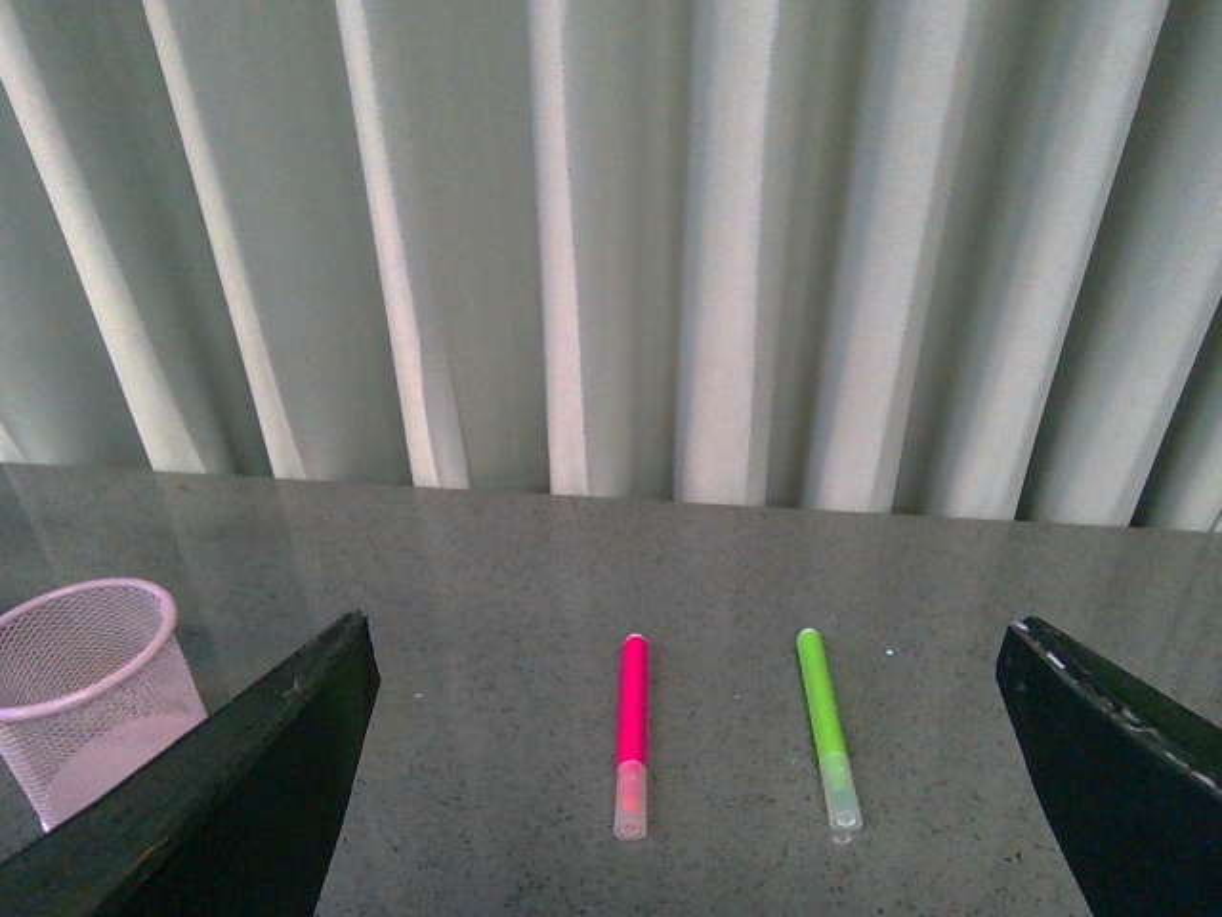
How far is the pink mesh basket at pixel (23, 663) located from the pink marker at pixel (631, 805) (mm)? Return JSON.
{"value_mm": 306}
